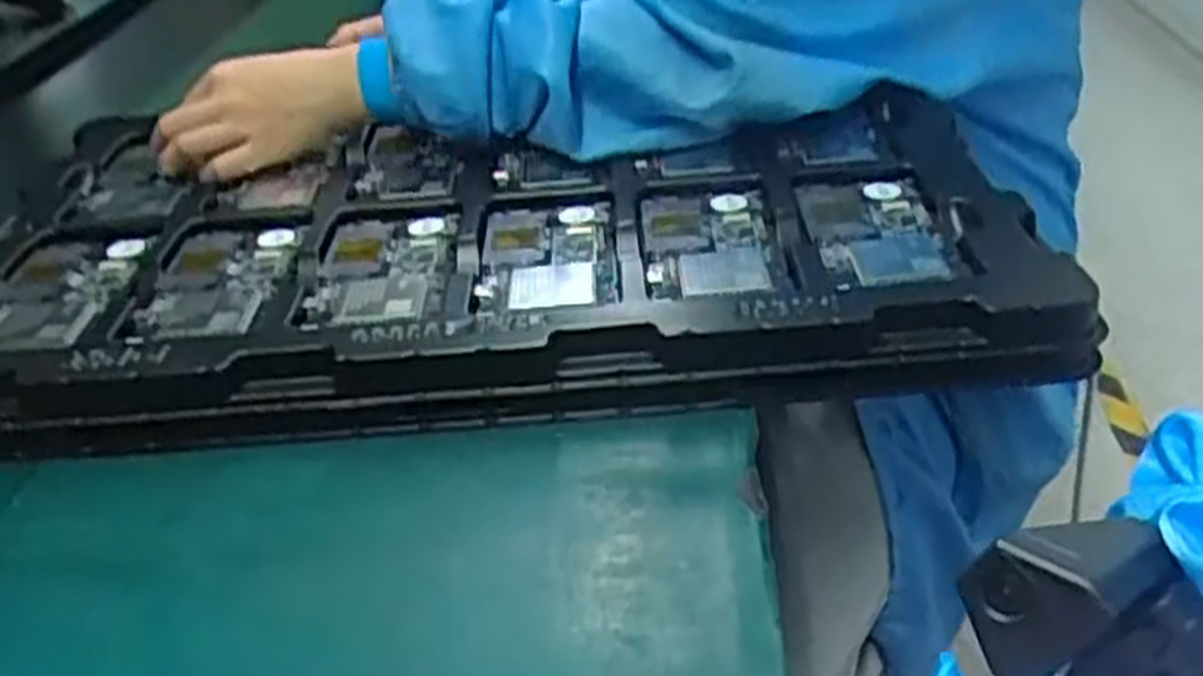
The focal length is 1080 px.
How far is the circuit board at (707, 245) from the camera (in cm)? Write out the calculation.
Opposite edges: (642, 245), (773, 245)
Actual span ~ 6.6 cm
Span in pixels = 773 - 642 = 131 px
Distance = focal length * actual span / span in pixels = 1080 * 6.6 / 131 = 54.4 cm
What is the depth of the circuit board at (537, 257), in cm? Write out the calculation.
Opposite edges: (473, 291), (618, 291)
Actual span ~ 7.4 cm
Span in pixels = 618 - 473 = 145 px
Distance = focal length * actual span / span in pixels = 1080 * 7.4 / 145 = 55.1 cm
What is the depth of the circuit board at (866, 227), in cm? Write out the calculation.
Opposite edges: (796, 190), (953, 276)
Actual span ~ 9.2 cm
Span in pixels = sqrt((953 - 796)**2 + (276 - 190)**2) = 179 px
Distance = focal length * actual span / span in pixels = 1080 * 9.2 / 179 = 55.5 cm
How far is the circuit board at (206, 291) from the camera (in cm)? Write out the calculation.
Opposite edges: (133, 335), (300, 230)
Actual span ~ 10.1 cm
Span in pixels = sqrt((300 - 133)**2 + (335 - 230)**2) = 197 px
Distance = focal length * actual span / span in pixels = 1080 * 10.1 / 197 = 55.4 cm
